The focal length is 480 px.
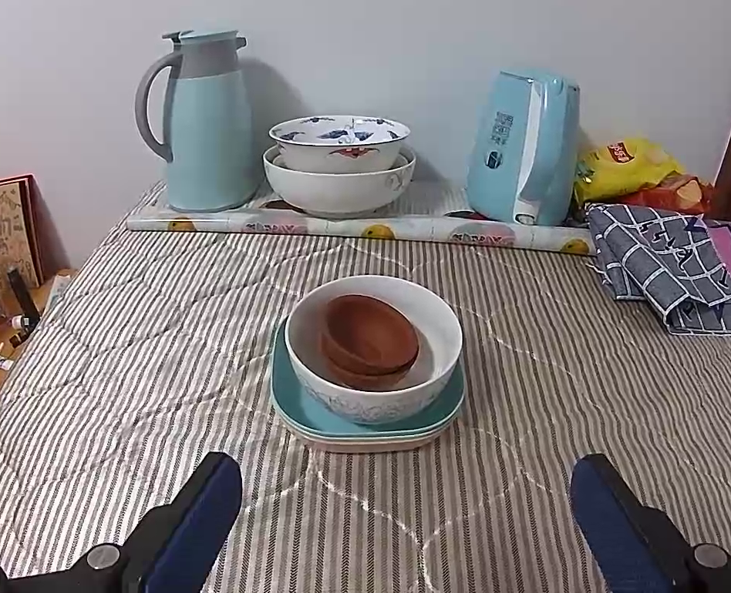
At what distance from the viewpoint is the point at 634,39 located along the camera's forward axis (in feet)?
1.853

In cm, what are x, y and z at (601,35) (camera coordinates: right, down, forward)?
(34.1, -40.3, 57.0)

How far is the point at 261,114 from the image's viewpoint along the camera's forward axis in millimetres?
667

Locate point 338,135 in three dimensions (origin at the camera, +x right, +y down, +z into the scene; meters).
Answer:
(-0.042, -0.233, 0.657)

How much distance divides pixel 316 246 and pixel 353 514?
0.331m

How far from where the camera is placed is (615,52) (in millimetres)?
582

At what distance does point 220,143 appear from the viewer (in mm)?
565

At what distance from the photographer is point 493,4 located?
0.562 meters

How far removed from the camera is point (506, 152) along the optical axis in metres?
0.550

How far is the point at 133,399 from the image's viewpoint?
1.179 ft

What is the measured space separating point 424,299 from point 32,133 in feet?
2.546

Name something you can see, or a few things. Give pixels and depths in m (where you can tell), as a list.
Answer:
- striped table (415, 552): 0.267 m
- white bowl (436, 353): 0.336 m
- teal thermos jug (203, 121): 0.540 m
- folded checked cloth (685, 275)

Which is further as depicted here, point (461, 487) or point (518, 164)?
point (518, 164)

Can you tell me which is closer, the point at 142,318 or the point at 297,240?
the point at 142,318

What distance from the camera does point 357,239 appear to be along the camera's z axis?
0.563 meters

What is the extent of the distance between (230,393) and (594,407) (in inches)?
12.10

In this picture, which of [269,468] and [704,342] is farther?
[704,342]

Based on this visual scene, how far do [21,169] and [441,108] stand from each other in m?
0.761
